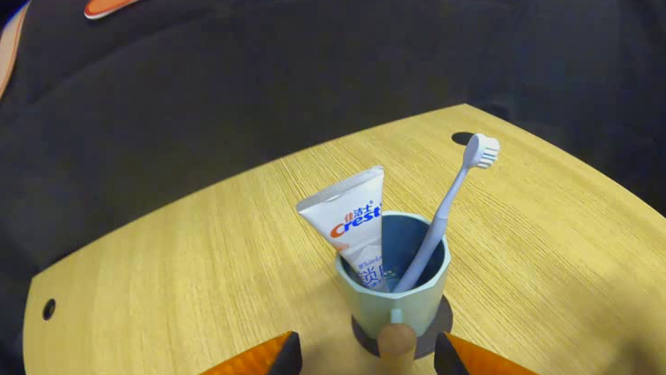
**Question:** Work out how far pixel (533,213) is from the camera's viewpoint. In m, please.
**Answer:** 0.300 m

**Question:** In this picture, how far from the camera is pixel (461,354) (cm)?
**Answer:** 10.0 cm

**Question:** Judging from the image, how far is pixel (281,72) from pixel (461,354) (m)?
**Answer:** 0.383 m

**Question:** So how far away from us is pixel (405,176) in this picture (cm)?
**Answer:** 39.2 cm

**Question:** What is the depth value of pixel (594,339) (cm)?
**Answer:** 15.3 cm

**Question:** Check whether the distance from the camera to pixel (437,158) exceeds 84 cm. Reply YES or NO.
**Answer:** NO

